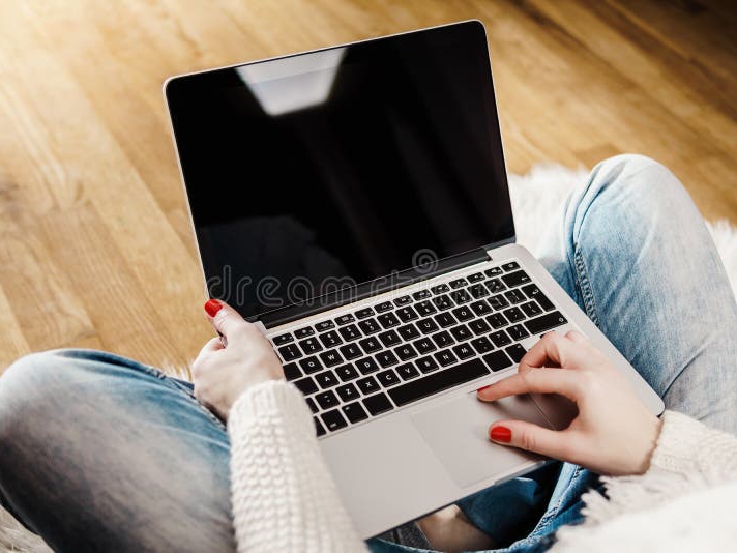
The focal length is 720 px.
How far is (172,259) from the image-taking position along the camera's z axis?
1.42m

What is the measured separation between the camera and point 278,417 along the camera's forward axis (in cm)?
62

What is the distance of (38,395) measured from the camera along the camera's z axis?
0.61m

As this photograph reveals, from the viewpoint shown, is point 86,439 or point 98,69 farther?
point 98,69

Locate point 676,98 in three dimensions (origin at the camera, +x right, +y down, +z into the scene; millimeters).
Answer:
(798, -460, 1864)

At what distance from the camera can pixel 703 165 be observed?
1687mm

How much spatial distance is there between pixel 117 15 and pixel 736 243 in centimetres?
170

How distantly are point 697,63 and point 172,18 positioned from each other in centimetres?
146

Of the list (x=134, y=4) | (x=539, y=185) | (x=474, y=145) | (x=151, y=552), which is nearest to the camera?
(x=151, y=552)

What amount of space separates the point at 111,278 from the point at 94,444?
84 cm

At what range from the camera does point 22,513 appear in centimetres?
64

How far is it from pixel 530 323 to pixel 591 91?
1238mm

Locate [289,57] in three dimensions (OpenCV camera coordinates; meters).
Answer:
(-0.09, -0.24, 0.77)

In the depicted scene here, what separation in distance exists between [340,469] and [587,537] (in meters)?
0.29

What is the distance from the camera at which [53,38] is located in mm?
1916

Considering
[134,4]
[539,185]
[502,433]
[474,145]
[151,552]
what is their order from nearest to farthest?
[151,552] < [502,433] < [474,145] < [539,185] < [134,4]

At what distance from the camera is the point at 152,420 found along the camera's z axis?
25.2 inches

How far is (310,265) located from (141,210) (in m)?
0.80

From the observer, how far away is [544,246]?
102 centimetres

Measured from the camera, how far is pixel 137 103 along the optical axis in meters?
1.73

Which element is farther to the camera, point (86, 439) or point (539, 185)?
point (539, 185)

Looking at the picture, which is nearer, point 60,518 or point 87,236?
point 60,518

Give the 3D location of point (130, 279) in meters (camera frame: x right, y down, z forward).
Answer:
(-0.46, 0.01, 1.39)
